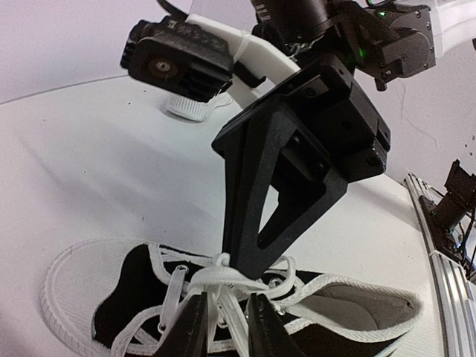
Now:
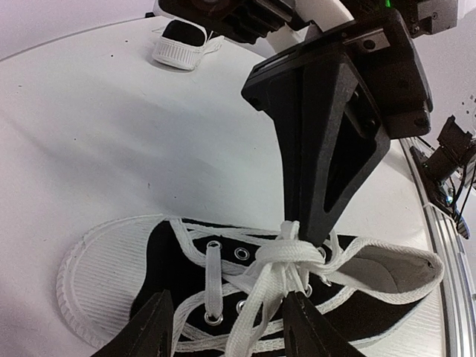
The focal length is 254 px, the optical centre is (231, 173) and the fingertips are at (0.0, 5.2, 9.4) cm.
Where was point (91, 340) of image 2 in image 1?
[59, 330]
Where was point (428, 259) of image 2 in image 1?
[406, 299]
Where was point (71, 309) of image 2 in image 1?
[48, 300]
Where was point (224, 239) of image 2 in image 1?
[193, 265]
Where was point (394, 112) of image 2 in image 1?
[347, 154]
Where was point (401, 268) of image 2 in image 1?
[380, 309]
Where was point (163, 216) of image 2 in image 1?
[144, 241]
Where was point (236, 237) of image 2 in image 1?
[204, 265]
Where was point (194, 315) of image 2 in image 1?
[149, 323]
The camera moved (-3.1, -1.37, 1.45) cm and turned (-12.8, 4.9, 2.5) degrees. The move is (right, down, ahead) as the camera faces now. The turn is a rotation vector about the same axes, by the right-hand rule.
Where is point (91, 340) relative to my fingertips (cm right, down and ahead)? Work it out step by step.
Match in image 1: (59, 330)
Lens distortion: too large to triangulate
Estimated depth ≈ 9.2 cm
Right of the camera ≈ -6.8 cm
Down from the camera ≈ 8.1 cm
Offset = (right, down, depth) − fingertips = (-6.8, 8.1, 9.2) − (0.0, 5.2, 9.4) = (-6.8, 2.9, -0.2) cm
Between the fingers? no
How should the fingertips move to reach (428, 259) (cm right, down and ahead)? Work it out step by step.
Match in image 1: (406, 299)
Lens distortion: too large to triangulate
Estimated depth ≈ 13.2 cm
Right of the camera ≈ 13.6 cm
Down from the camera ≈ 6.0 cm
Offset = (right, down, depth) − fingertips = (13.6, 6.0, 13.2) − (0.0, 5.2, 9.4) = (13.6, 0.8, 3.8) cm
Between the fingers? no
